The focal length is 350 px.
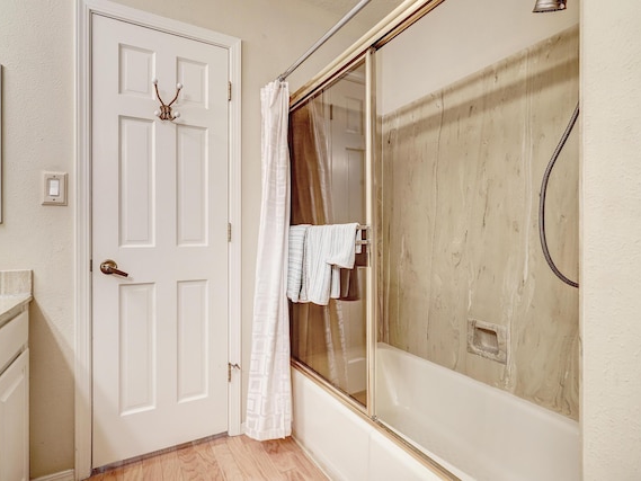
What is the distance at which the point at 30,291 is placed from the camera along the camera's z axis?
1422 mm

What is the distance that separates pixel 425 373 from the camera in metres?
1.78

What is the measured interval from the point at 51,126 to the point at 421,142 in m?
1.77

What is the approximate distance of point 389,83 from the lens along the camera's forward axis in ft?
6.52

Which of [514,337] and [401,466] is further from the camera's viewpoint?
[514,337]

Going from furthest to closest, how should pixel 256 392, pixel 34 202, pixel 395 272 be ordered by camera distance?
pixel 395 272
pixel 256 392
pixel 34 202

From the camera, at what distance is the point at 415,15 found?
1.12m

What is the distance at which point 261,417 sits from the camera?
66.5 inches

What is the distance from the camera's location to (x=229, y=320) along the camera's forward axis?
6.07ft

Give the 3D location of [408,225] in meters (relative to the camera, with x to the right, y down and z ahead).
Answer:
(0.51, -0.08, 2.01)

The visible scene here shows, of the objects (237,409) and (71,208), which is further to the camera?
(237,409)

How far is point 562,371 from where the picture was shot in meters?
1.34

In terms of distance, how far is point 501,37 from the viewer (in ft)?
5.09

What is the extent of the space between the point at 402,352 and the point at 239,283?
3.21ft

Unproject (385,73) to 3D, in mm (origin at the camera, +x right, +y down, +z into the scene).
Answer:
(329, -843, 1759)

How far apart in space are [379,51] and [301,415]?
171 centimetres

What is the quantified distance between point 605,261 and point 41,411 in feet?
6.58

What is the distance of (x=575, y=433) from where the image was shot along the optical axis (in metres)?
1.19

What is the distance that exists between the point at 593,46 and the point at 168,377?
194cm

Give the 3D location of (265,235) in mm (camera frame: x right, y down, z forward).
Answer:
(-280, -22, 1744)

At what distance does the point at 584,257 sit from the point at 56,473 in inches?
81.1

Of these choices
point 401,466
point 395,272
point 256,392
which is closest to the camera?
point 401,466

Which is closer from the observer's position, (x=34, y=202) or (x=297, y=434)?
(x=34, y=202)
